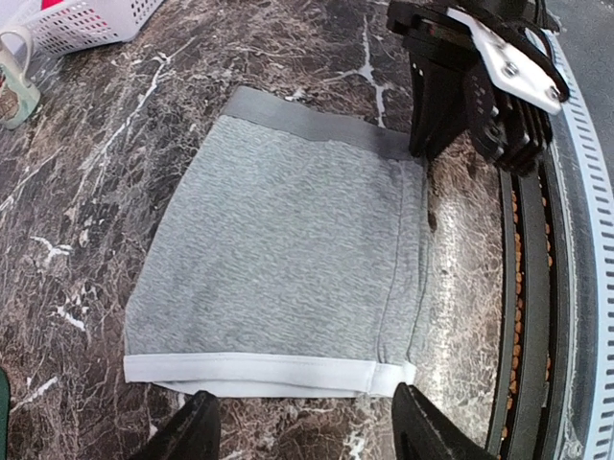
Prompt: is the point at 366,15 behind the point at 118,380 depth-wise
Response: yes

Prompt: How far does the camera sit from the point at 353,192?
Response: 22.9 centimetres

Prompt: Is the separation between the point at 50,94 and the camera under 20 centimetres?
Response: no

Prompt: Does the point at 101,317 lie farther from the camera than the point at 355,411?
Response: yes

